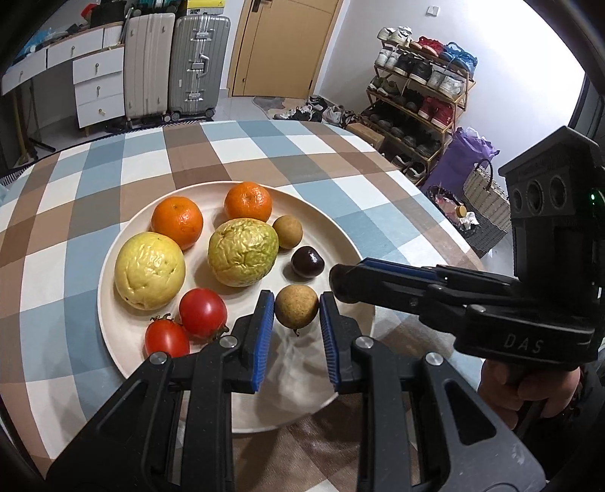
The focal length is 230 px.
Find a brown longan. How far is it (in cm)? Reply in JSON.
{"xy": [296, 307], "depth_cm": 11.6}
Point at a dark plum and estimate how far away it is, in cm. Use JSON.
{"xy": [307, 261], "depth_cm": 17.5}
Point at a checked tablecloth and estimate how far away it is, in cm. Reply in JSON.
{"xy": [340, 159], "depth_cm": 35.7}
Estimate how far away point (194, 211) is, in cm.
16.4
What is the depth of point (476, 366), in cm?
16.1
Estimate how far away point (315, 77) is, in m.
2.065
